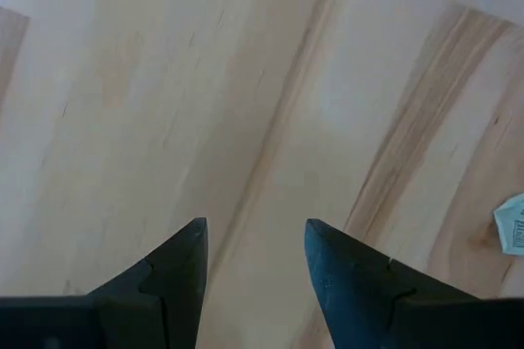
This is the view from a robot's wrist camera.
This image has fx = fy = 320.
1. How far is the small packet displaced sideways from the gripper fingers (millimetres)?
Right: 132 mm
